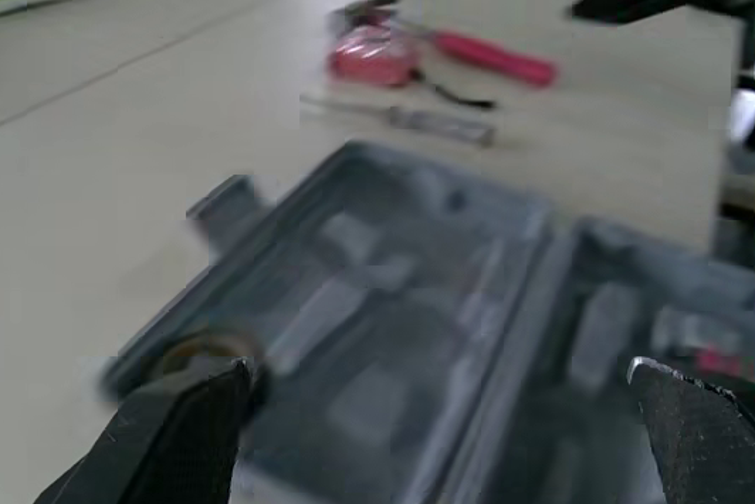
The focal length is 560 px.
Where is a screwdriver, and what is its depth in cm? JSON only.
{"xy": [457, 128], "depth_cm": 35.6}
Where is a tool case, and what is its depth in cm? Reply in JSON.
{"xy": [449, 344], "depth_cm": 23.6}
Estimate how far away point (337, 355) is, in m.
0.223
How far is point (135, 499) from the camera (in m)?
0.061
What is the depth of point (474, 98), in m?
0.403
